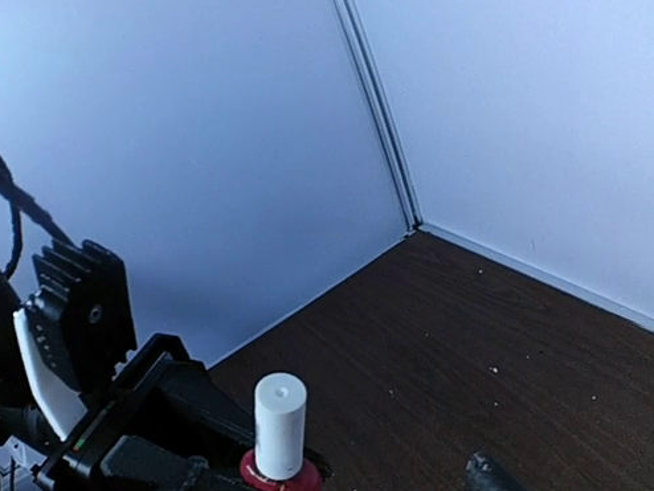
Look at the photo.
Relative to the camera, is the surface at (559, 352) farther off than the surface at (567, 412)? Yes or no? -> yes
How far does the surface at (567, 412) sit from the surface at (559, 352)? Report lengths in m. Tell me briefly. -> Approximately 0.095 meters.
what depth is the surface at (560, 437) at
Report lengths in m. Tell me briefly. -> Approximately 0.429 meters.
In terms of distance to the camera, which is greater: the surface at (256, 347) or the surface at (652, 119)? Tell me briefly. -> The surface at (256, 347) lies farther out.
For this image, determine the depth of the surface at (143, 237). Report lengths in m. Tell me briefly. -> 0.686 meters.
